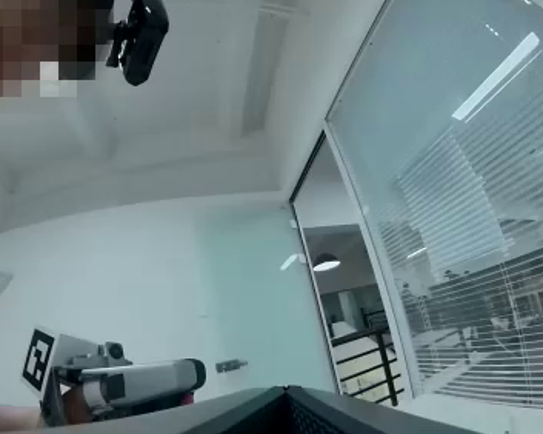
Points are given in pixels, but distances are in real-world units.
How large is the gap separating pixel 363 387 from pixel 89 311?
254.6cm

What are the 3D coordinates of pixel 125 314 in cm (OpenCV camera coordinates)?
(-110.7, 66.9, 148.3)

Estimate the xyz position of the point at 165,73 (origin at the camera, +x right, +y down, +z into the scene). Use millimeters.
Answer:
(-953, -1335, 1973)

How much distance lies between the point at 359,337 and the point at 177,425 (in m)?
2.317

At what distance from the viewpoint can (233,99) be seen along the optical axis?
2334 millimetres

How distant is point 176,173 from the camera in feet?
7.308

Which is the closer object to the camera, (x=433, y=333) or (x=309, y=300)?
(x=433, y=333)

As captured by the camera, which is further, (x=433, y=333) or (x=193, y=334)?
(x=193, y=334)

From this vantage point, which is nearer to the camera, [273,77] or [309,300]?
[309,300]

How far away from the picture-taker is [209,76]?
2.101m

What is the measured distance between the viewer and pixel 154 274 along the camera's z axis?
166.9cm

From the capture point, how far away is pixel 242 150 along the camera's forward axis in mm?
2500

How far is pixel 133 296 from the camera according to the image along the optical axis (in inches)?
61.43

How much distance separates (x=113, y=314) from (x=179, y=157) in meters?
1.572

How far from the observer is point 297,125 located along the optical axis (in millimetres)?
1816

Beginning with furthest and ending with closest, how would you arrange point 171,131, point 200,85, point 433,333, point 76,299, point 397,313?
point 171,131, point 200,85, point 76,299, point 397,313, point 433,333

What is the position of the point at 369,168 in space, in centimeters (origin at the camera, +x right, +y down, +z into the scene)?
(46.1, -24.4, 107.4)

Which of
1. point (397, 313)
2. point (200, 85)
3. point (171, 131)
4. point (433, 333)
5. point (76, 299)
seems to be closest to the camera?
point (433, 333)

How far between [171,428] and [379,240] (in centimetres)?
110.7

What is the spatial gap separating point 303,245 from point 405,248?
1.167 meters

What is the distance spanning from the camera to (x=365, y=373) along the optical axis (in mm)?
1792

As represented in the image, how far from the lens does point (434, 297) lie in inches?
27.98

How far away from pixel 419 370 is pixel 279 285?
47.00 inches
